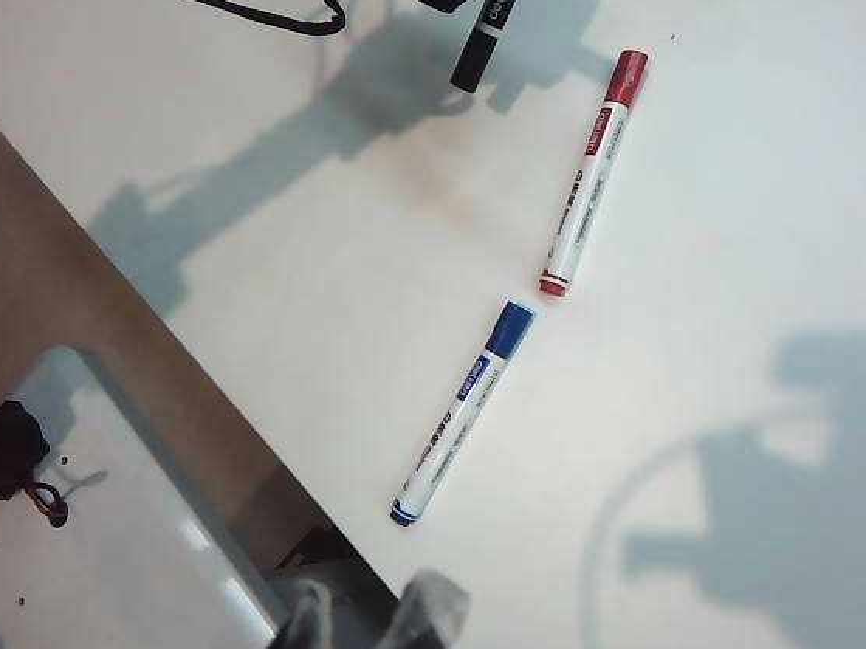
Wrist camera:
The blue marker near <462, 414> is how far from the camera? About 40.5 centimeters.
What forward advance puts the fingertips level with the red marker near <592, 177>? About 31.8 centimeters.
need to line the fingers up with the red marker near <592, 177>, which way, left or right? Right.
Which way should I jog the tool to line it up with the blue marker near <462, 414>, left or right? Right.
